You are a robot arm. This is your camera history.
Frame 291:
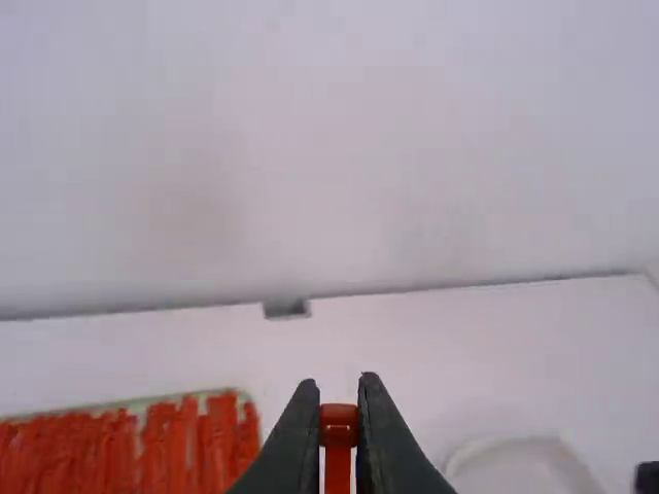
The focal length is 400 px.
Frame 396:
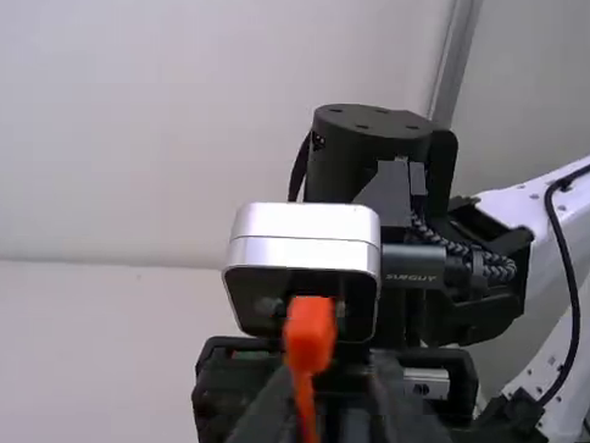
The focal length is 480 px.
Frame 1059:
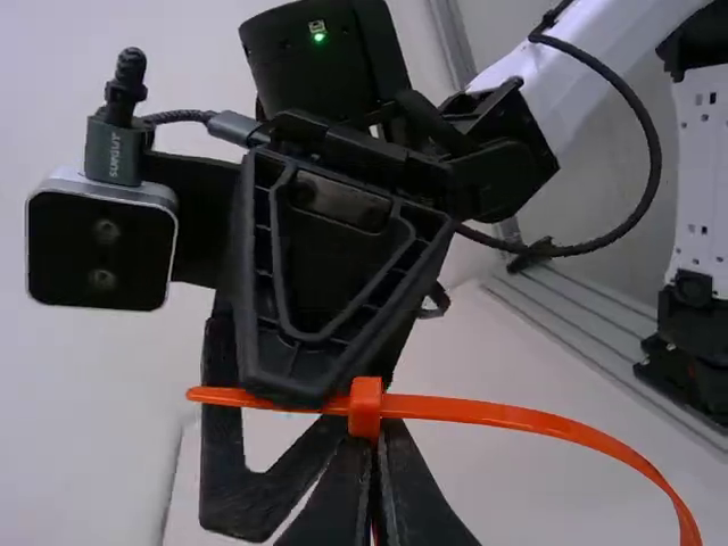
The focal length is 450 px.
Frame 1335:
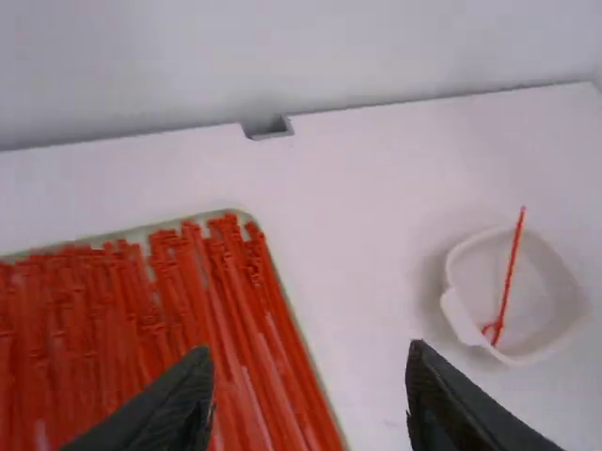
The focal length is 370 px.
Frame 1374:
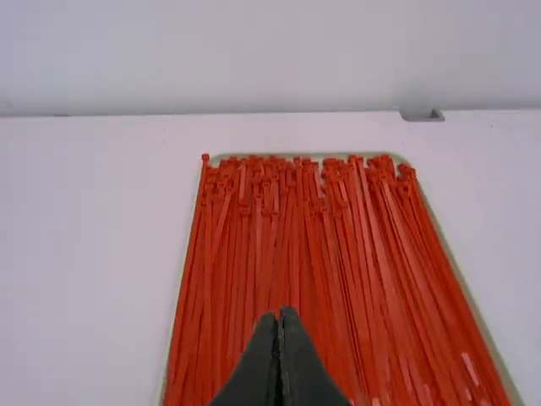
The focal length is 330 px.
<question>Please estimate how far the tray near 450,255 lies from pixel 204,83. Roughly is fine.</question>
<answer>408 mm</answer>
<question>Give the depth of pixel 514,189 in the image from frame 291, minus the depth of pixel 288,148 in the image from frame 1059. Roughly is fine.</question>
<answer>431 mm</answer>
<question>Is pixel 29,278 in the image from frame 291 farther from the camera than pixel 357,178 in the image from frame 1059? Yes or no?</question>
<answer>yes</answer>
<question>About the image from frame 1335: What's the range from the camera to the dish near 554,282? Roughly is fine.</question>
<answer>470 mm</answer>
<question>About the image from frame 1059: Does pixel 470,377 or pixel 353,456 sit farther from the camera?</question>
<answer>pixel 470,377</answer>
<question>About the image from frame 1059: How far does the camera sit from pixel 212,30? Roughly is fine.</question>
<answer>712 mm</answer>
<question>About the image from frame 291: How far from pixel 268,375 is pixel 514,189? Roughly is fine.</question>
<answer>424 mm</answer>
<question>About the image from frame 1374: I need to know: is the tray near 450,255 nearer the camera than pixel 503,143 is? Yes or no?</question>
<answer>yes</answer>
